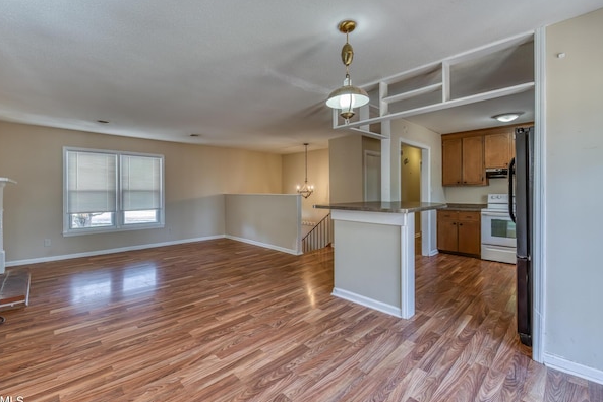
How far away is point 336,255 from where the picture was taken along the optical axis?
11.3 ft

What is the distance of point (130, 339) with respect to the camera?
240 cm

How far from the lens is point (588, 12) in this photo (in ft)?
6.27

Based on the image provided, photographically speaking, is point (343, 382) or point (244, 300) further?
point (244, 300)

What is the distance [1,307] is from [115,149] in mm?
3643

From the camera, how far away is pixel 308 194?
8133 mm

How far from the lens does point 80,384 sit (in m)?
1.83

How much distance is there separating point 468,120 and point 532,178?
2961 mm

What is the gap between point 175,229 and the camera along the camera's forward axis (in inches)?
266

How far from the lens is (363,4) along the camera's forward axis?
181cm

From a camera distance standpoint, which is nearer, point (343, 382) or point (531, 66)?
point (343, 382)

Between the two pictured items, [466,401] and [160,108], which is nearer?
[466,401]

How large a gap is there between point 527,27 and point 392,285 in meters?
2.41

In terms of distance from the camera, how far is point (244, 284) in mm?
3826

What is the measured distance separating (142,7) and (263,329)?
8.69ft

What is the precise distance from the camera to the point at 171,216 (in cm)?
666

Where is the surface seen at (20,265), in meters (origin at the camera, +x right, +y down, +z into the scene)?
(-4.82, 1.11, 4.70)

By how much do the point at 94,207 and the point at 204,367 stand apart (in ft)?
16.5

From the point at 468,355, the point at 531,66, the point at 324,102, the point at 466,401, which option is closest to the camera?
the point at 466,401

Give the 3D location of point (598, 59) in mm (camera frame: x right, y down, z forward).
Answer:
(1943, -929, 1886)

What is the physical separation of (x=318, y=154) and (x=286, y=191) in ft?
5.48

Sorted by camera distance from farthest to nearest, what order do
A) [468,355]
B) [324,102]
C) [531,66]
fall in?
[324,102] > [531,66] > [468,355]

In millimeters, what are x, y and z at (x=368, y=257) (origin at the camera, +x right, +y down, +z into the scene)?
(739, 623, 3108)
